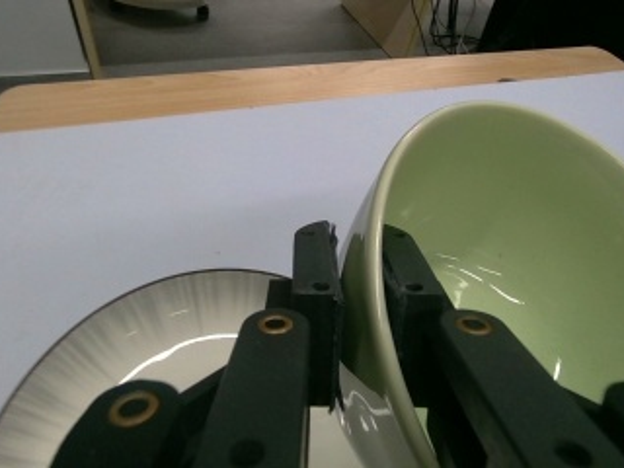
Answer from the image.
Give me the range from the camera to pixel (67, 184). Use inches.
11.1 in.
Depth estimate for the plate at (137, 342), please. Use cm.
20.9 cm.
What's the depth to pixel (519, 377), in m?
0.058 m.
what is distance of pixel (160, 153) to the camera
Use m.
0.316 m.
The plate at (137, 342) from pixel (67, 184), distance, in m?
0.139 m.
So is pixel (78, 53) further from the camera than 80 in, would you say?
No.
